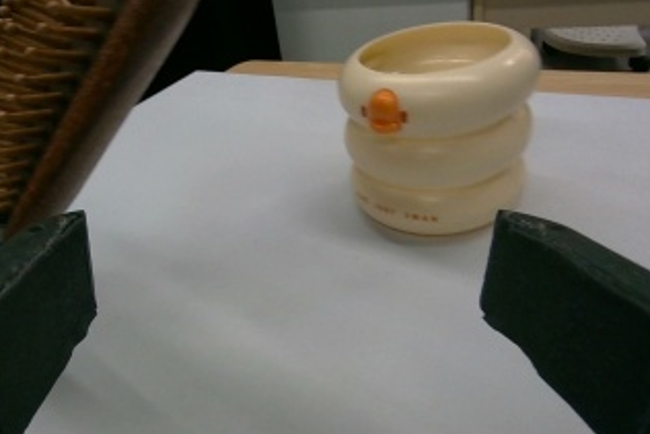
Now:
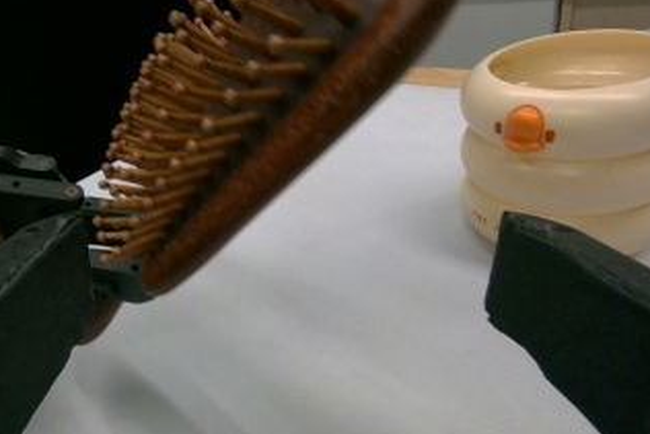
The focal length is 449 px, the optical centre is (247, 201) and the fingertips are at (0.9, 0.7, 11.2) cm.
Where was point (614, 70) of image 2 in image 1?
[467, 58]
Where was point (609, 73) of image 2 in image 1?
[464, 60]
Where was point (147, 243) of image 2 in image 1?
out of view
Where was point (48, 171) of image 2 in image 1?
out of view
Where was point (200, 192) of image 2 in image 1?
[32, 163]
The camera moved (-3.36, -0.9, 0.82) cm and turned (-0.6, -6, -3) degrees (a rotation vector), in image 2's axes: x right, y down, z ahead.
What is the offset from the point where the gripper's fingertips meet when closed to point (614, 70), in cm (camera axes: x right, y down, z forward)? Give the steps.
Match in image 1: (467, 58)
Lens distortion: small
Without the rotation = (467, 58) rotated by (0.6, 6, 3) degrees = (538, 58)
Disparity in x = 538 - 614 = -76 px
Pixels from centre = 538 - 247 = 291 px
Depth = (focal length * move right - pixels from centre * move ahead) / disparity = (449 * (-3.36) - 291 * 0.82) / (-76) = (-1508.64 - 238.62) / (-76) = -1747.26 / (-76) = 23.0 cm
Right of the camera ~ 19.0 cm
Down from the camera ~ -6.8 cm
From the fingertips = (right, down, depth) - fingertips = (19.0, -6.8, 23.0) - (0.9, 0.7, 11.2) = (18.1, -7.5, 11.8) cm
If I closed now, would that point be between the fingertips? no
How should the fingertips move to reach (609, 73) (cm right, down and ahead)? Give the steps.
Match in image 1: (464, 60)
Lens distortion: small
Without the rotation = (464, 60) rotated by (0.6, 6, 3) degrees = (534, 60)
Disparity in x = 534 - 609 = -75 px
Pixels from centre = 534 - 247 = 287 px
Depth = (focal length * move right - pixels from centre * move ahead) / disparity = (449 * (-3.36) - 287 * 0.82) / (-75) = (-1508.64 - 235.34) / (-75) = -1743.98 / (-75) = 23.3 cm
Right of the camera ~ 19.0 cm
Down from the camera ~ -6.7 cm
From the fingertips = (right, down, depth) - fingertips = (19.0, -6.7, 23.3) - (0.9, 0.7, 11.2) = (18.1, -7.4, 12.1) cm
If I closed now, would that point be between the fingertips? no
